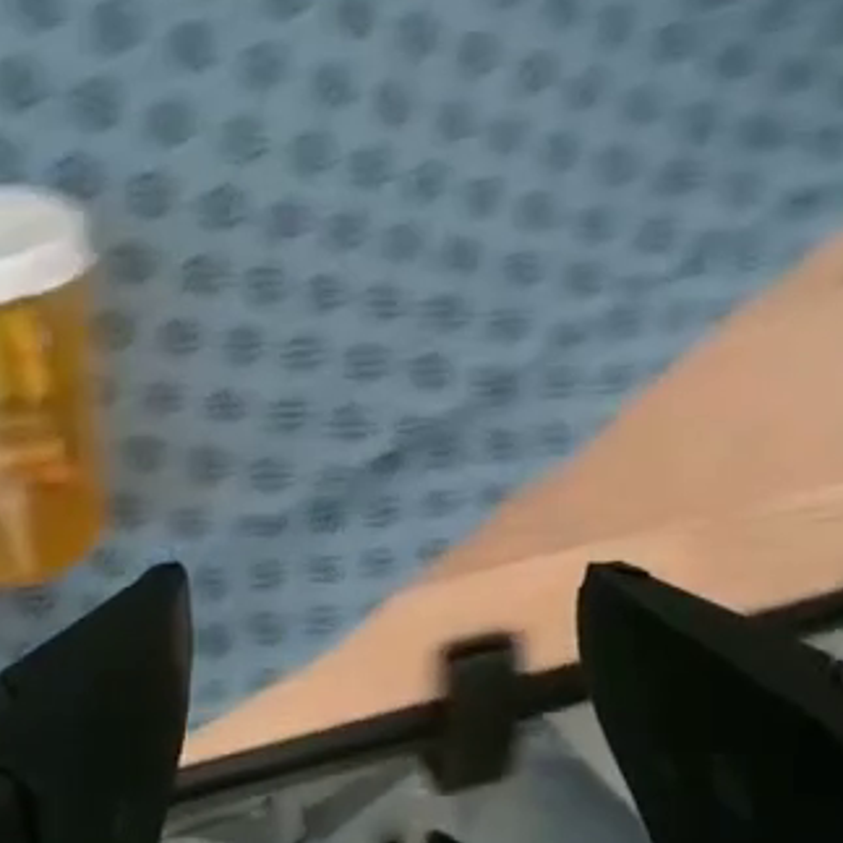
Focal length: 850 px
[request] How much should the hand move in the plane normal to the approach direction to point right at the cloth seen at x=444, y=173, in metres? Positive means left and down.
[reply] [-0.022, -0.047]
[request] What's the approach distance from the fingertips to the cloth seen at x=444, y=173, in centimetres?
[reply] 9.9
